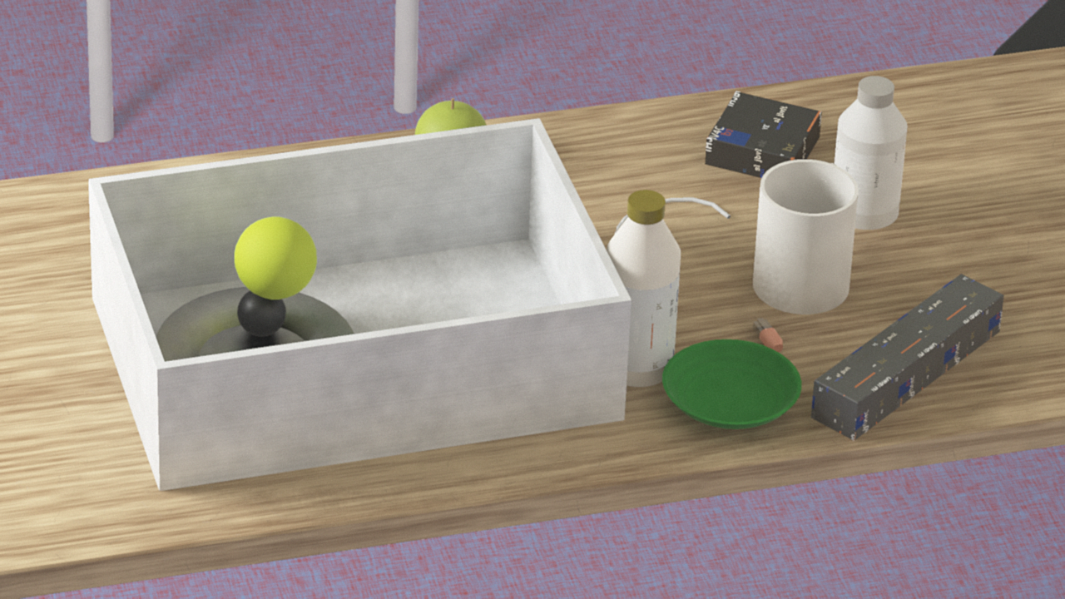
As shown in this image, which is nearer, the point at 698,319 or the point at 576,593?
the point at 698,319

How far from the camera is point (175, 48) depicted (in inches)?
222.66

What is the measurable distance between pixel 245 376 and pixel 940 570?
1.602m

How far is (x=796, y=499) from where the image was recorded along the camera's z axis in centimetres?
496.7

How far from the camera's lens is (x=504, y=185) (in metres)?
3.724

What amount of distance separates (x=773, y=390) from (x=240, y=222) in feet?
1.511

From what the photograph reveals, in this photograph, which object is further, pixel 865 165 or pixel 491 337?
pixel 865 165

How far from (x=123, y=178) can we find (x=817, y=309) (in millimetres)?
583

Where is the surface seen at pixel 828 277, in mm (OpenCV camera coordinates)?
(244, -18, 3679)

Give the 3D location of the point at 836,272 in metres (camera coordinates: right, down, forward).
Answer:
(0.251, -0.022, 3.682)

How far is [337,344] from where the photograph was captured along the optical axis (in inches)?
135.68

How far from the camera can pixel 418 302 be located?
368.7 centimetres

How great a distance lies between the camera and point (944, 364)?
142.94 inches

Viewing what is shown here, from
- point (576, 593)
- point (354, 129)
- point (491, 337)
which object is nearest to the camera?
point (491, 337)

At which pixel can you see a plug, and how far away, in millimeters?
[768,334], 3653 millimeters

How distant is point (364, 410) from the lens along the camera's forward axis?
349.3 cm

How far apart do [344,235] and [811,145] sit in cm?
44.3

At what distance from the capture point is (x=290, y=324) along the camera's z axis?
11.962 ft
